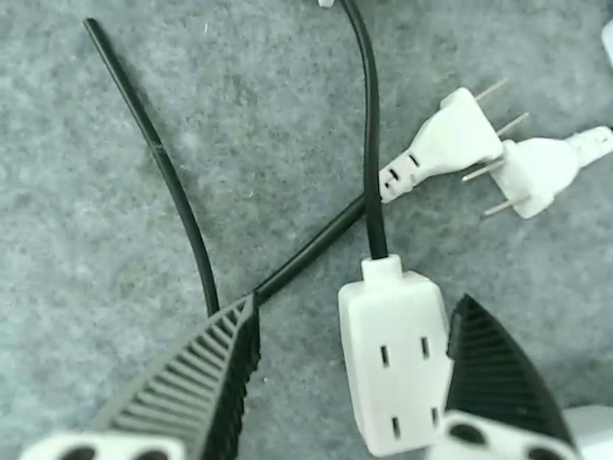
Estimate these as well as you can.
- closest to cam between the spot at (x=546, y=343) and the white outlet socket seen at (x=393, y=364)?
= white outlet socket seen at (x=393, y=364)
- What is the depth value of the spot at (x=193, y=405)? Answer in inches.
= 3.2
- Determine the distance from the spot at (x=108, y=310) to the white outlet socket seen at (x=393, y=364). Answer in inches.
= 3.5
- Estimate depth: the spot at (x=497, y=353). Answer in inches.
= 3.8
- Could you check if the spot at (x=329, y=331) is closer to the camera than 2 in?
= no
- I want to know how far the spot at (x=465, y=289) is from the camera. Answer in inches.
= 5.7
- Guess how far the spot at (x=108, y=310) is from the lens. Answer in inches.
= 5.3
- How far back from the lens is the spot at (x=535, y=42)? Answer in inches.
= 5.6
